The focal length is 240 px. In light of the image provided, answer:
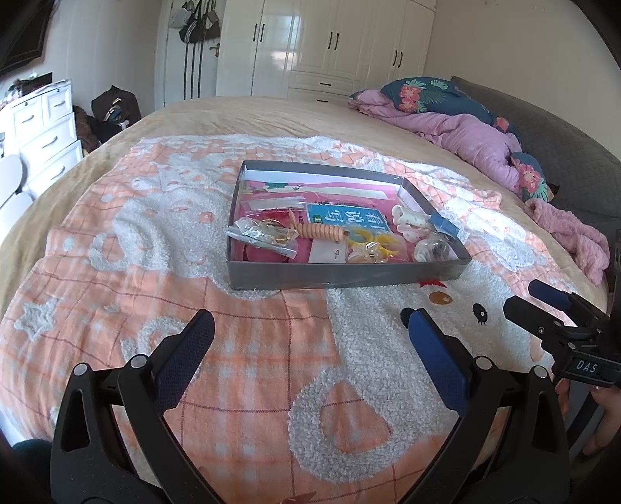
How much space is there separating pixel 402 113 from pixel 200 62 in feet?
8.73

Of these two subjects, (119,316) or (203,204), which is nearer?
(119,316)

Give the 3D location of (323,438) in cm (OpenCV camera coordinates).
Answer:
(0.9, 13.4, 12.8)

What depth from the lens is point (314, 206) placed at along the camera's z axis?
0.35 metres

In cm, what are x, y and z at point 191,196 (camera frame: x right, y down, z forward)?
(-18.0, -7.7, 32.7)

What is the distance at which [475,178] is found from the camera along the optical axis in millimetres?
761

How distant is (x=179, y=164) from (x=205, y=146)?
119 mm

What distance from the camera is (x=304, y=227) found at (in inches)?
10.99

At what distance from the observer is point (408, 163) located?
0.61 meters

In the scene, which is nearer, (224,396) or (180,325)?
(224,396)

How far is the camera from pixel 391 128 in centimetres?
118.0

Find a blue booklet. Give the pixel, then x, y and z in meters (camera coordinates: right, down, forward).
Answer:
(347, 217), at (0.055, -0.043, 0.342)

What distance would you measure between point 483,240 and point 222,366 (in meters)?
0.47

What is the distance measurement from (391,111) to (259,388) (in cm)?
158.4

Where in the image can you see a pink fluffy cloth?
[575,237]

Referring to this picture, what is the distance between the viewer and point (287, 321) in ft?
0.66

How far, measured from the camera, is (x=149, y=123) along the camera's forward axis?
674 mm

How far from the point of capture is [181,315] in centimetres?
18.0

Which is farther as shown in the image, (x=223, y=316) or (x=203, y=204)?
(x=203, y=204)

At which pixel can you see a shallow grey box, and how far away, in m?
[346,277], 0.237 m
